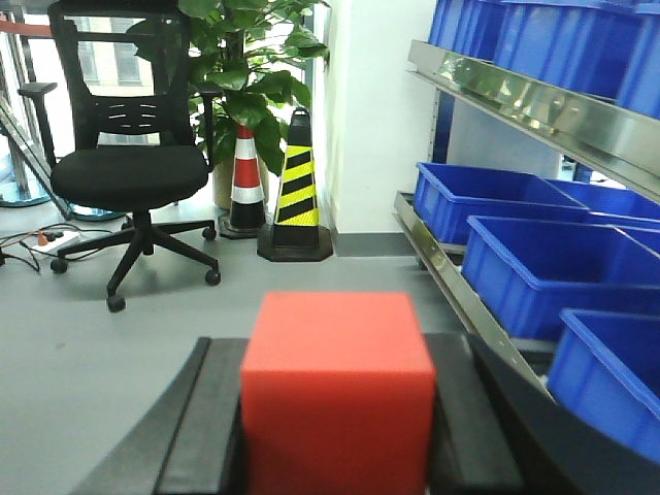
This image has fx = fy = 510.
the spot at pixel (131, 245) camera distance	1.9 m
the spot at pixel (502, 108) / the spot at pixel (187, 318) distance	1.2 m
depth to the spot at pixel (51, 231)	2.3 m
